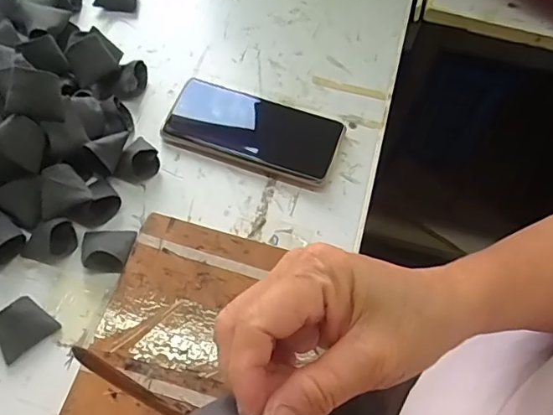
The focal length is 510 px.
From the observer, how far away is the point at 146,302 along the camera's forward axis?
0.397m

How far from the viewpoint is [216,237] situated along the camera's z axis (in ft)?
1.399

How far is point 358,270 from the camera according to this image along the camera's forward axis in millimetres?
205

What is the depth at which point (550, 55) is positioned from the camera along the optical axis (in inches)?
23.43

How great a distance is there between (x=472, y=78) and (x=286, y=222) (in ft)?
1.903

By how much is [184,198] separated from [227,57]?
0.174 meters

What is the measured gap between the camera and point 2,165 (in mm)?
417

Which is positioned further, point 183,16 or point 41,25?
point 183,16

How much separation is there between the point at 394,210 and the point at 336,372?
99.2cm

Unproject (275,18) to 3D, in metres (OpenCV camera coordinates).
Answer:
(-0.002, -0.204, 0.570)

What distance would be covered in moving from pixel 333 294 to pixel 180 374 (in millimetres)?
213

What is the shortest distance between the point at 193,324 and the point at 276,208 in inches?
5.07

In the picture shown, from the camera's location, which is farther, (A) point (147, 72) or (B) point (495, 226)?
(B) point (495, 226)

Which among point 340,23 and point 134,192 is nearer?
point 134,192

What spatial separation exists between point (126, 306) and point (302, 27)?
0.350 m

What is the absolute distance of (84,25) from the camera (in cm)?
55.1

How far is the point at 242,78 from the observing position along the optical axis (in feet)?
1.747

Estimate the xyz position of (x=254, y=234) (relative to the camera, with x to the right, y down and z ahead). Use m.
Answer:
(-0.020, 0.024, 0.443)

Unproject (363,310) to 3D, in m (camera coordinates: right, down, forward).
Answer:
(0.035, 0.042, 0.202)

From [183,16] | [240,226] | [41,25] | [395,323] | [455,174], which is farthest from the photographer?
[455,174]

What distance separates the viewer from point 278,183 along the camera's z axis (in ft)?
1.540

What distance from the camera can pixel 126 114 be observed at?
490 millimetres

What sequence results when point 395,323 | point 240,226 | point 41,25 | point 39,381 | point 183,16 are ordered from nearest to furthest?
point 395,323, point 39,381, point 240,226, point 41,25, point 183,16
